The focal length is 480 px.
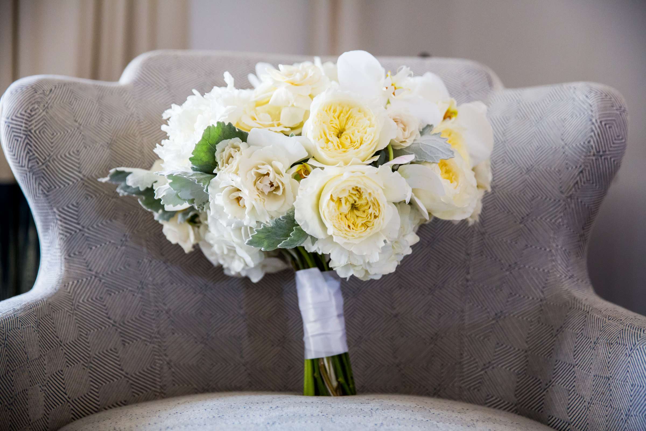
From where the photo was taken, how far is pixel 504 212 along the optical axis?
0.81m

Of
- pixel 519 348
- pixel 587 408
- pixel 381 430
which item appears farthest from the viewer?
pixel 519 348

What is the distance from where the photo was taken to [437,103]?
2.06 feet

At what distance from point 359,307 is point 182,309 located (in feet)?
0.98

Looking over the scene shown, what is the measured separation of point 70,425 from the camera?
602 millimetres

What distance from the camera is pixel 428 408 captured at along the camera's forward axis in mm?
569

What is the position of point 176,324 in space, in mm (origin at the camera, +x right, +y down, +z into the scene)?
(-238, 177, 778)

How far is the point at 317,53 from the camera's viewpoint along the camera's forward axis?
159cm

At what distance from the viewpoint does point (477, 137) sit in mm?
638

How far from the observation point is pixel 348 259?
0.54 m

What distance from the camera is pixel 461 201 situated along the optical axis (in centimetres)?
57

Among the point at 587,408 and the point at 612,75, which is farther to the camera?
the point at 612,75

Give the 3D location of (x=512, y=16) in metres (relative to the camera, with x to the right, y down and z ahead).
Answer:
(0.59, -0.62, 1.48)

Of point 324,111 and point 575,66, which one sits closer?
point 324,111

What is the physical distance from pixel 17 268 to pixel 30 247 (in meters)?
0.06

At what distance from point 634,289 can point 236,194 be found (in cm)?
124

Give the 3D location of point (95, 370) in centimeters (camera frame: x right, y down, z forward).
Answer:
(-32, 22, 68)

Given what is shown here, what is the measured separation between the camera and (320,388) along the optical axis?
2.16 feet

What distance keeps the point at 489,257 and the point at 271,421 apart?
485 mm

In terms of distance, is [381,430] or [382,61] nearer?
[381,430]

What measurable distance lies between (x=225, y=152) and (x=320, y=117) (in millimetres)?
113

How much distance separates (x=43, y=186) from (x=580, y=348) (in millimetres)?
796

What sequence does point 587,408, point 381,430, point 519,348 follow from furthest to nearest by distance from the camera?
point 519,348
point 587,408
point 381,430
